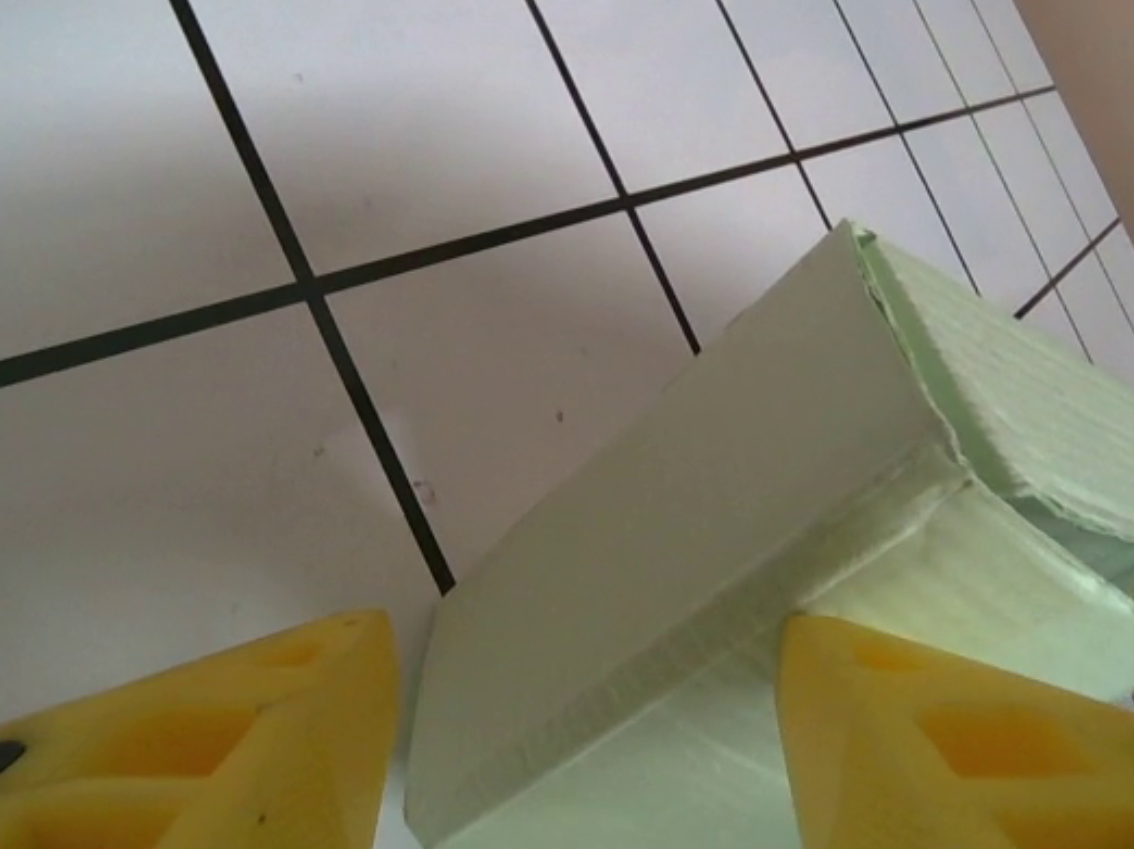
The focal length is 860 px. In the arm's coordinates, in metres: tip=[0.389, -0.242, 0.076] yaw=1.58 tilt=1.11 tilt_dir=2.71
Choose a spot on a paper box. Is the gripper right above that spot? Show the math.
Paper box: pixel (711, 533)
Where the gripper would land: (319, 699)
Error right in the image ≈ 0.012 m
Error up in the image ≈ 0.014 m
Image right, in the arm's axes = (cos(yaw), sin(yaw)) = (cos(1.58), sin(1.58)) = (-0.009, 1.000)
Image up, in the arm's axes = (-sin(yaw), cos(yaw)) = (-1.000, -0.009)
Move = error right × image right + error up × image up = 0.012 × (-0.009, 1.000) + 0.014 × (-1.000, -0.009) = (-0.014, 0.012) m
Goal = tip + move = (0.389, -0.242) + (-0.014, 0.012) = (0.375, -0.230) m
Distance to move = √((-0.014)² + 0.012²) = 0.018 m
Lined up (within 0.02 m)? 0.018 < 0.02, so yes
